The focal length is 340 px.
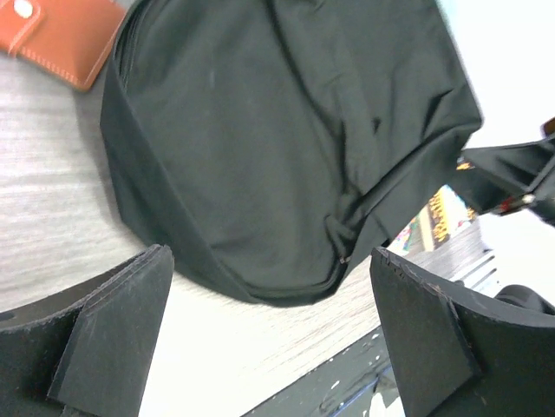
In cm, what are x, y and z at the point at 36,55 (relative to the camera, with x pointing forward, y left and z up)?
(21.9, 15.7, 10.1)

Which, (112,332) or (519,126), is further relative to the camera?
(519,126)

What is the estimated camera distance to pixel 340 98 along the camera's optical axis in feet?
1.107

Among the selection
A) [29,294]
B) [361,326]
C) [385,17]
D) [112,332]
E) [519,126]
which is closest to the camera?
[112,332]

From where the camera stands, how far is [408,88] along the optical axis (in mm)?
401

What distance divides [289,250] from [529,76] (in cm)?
67.8

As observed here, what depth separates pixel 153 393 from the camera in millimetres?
261

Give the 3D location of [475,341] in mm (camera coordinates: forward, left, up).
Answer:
(72, -42, -28)

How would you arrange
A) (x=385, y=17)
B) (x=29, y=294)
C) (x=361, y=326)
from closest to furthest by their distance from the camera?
(x=29, y=294), (x=385, y=17), (x=361, y=326)

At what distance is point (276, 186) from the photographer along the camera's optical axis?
30.8cm

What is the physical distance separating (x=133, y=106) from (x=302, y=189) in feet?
0.546

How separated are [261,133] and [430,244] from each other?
409mm

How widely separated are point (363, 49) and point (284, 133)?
0.139 metres

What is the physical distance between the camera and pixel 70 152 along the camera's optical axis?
0.239 meters

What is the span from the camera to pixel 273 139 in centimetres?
30.8

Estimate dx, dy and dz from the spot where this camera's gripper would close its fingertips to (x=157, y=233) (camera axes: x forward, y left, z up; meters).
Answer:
(0.097, 0.084, 0.002)

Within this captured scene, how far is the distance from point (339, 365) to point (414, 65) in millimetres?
364

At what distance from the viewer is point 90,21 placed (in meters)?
0.242

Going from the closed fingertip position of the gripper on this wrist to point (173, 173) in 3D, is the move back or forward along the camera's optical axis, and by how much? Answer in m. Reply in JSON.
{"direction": "forward", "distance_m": 0.099}

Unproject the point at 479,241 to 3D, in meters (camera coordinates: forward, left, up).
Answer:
(0.740, -0.440, -0.067)

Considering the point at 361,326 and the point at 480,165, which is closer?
the point at 480,165

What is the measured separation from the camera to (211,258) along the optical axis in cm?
24.1

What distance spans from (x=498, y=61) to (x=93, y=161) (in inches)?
31.35

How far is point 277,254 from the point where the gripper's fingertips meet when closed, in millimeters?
153

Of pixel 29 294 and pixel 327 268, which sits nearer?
pixel 29 294

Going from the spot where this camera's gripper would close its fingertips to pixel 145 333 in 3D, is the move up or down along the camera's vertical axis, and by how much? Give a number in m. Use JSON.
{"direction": "down", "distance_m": 0.024}

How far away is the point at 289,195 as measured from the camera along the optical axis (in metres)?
0.318
